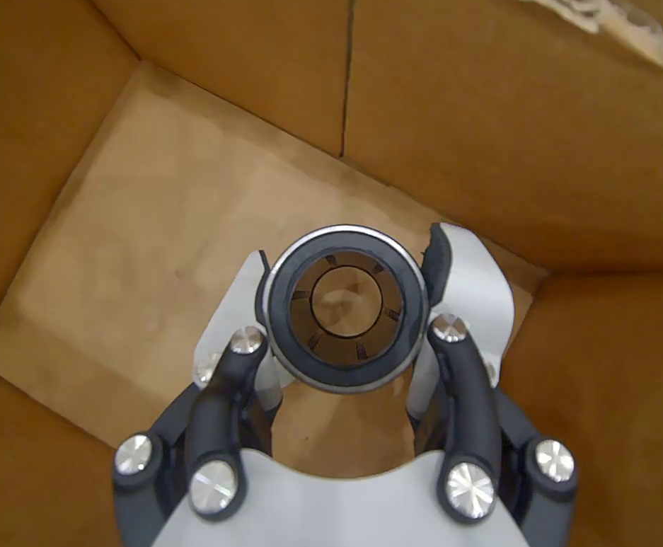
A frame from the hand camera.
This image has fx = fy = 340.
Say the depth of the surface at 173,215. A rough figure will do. It's 21 cm away.
